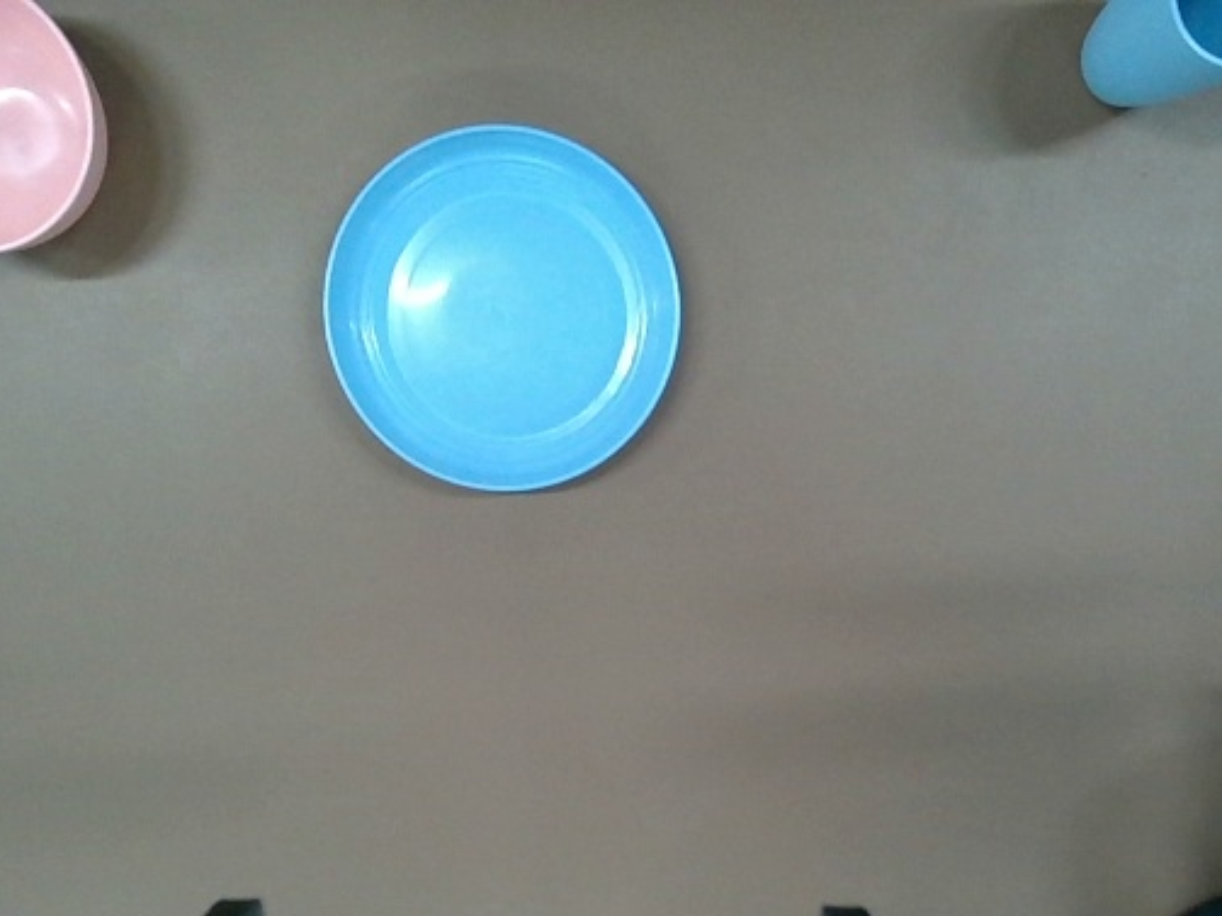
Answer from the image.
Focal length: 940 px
Prompt: Looking at the picture, what's the actual width of the blue plate?
Response: 20.0 centimetres

Prompt: What's the camera depth reading for the blue plate?
Response: 54.0 centimetres

